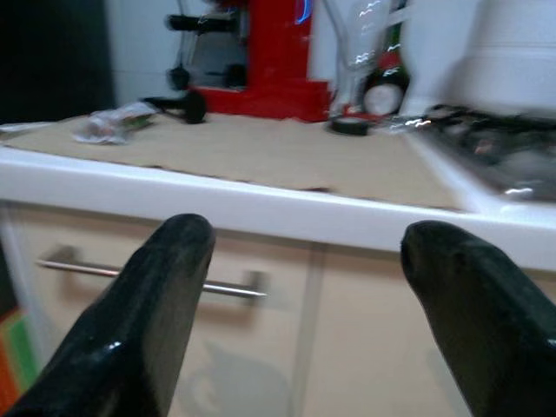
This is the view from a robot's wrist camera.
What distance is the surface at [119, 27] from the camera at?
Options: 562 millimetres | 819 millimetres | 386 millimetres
819 millimetres
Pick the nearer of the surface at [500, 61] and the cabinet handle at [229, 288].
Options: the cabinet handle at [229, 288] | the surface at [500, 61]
the cabinet handle at [229, 288]
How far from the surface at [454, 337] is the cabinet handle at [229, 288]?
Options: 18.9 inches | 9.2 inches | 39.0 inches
9.2 inches
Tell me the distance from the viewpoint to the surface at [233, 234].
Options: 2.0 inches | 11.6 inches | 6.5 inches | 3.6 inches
11.6 inches
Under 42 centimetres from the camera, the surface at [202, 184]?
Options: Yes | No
Yes
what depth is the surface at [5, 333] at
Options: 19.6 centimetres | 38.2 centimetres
38.2 centimetres
